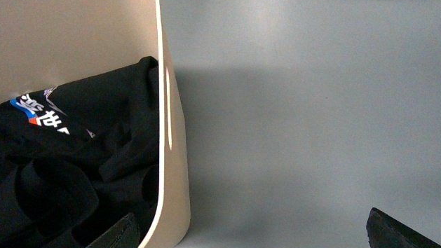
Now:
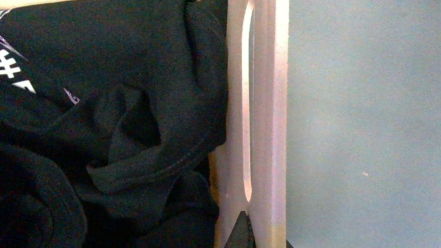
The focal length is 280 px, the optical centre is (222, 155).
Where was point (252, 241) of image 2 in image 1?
on the gripper
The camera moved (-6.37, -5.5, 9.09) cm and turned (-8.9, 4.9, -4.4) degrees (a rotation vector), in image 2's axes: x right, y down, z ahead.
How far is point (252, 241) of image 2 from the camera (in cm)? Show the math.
Same point in image 1: it moves with the camera, so can't triangulate
Estimated depth ≈ 8.3 cm
